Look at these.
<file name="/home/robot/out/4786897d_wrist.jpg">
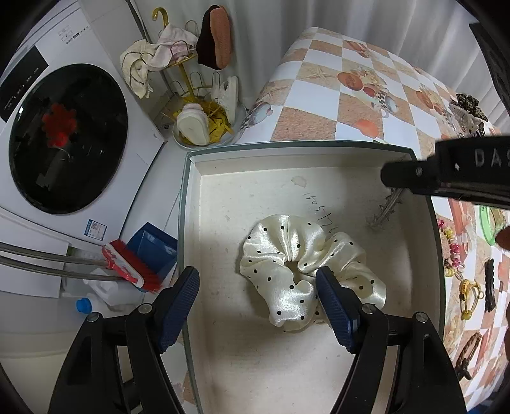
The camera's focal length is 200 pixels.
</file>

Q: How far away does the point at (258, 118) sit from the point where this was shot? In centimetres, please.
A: 20.0 cm
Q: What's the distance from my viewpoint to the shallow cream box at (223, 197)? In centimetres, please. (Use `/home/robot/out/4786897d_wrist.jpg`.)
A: 16.7 cm
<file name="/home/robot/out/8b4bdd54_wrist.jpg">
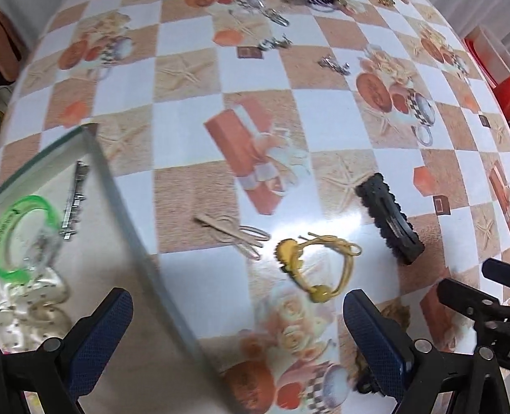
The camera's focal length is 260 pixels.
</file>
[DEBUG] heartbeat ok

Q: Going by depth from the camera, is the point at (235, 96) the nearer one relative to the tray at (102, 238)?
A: no
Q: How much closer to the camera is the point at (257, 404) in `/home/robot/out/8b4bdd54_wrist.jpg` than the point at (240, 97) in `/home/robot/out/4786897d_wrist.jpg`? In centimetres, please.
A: 63.7 cm
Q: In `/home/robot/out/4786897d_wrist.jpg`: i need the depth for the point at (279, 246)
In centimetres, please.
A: 13.3 cm
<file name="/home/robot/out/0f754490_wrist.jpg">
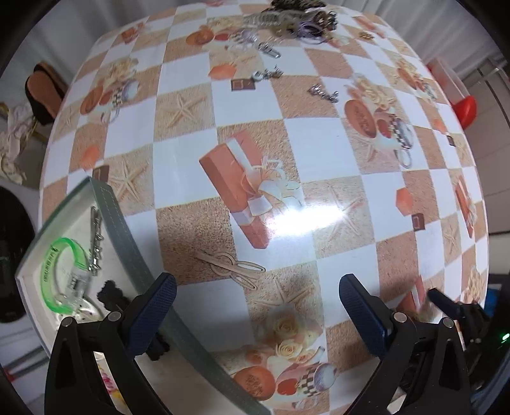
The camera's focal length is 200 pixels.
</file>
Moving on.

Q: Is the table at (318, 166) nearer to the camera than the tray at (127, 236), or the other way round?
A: the tray
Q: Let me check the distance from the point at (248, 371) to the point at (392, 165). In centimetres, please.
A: 25.4 cm
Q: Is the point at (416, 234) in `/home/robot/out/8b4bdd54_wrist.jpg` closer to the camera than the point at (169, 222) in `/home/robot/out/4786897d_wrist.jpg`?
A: yes
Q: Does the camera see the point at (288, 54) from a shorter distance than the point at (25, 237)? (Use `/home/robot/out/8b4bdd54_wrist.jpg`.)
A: no
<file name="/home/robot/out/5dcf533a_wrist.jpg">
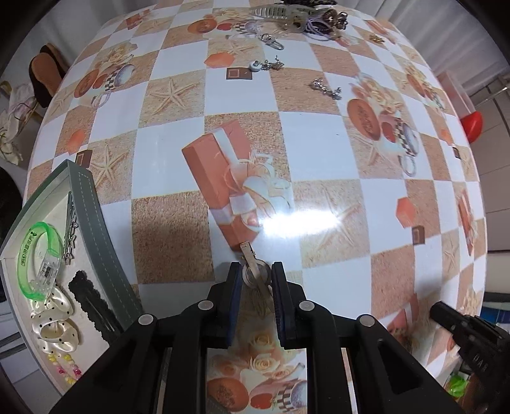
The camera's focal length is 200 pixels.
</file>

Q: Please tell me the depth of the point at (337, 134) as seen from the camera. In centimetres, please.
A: 15.6 cm
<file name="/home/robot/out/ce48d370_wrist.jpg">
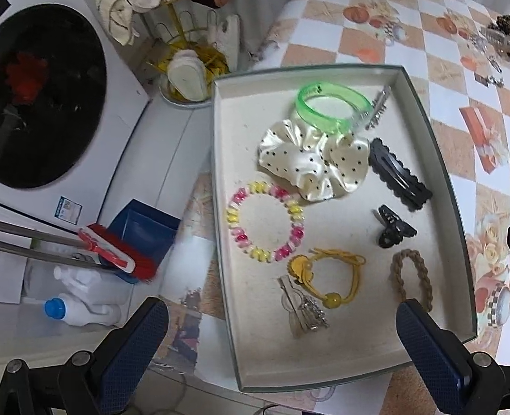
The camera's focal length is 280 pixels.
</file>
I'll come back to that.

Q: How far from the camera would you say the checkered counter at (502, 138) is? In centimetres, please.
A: 24.1 cm
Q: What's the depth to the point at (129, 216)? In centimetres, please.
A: 87.7 cm
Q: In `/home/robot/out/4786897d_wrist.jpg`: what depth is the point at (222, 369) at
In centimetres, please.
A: 12.2 cm
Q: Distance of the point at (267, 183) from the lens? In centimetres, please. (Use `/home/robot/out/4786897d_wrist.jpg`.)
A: 16.8 cm
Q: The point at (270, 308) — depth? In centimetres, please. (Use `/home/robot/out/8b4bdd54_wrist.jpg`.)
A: 17.5 cm
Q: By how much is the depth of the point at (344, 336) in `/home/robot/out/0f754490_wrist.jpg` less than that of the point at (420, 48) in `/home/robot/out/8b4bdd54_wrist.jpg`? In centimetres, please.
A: 11.9 cm
